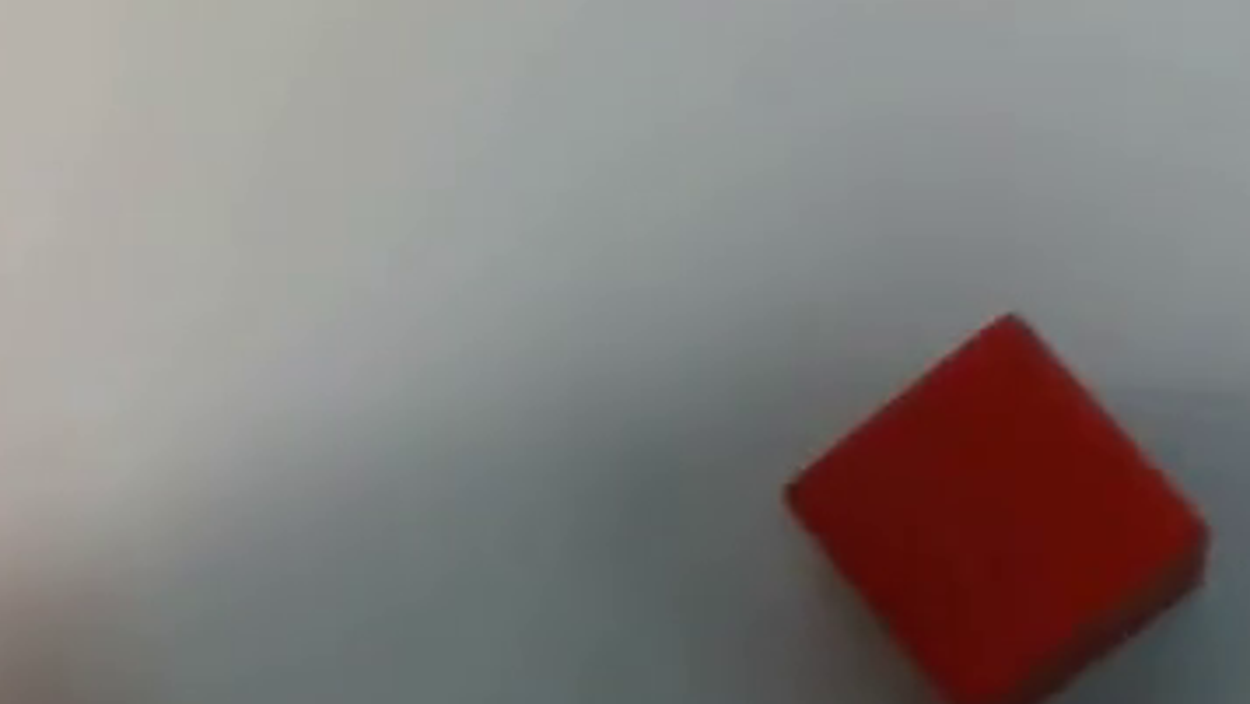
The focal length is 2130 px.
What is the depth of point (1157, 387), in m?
0.39
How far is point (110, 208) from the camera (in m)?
0.46
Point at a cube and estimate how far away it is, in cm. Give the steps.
Pixel: (999, 516)
Endpoints: (880, 622), (1122, 431)
Size in pixels = sqrt((1122 - 880)**2 + (622 - 431)**2) = 308 px
True size ~ 4.8 cm
Distance = focal length * true size / size in pixels = 2130 * 4.8 / 308 = 33.2 cm
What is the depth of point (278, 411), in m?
0.44
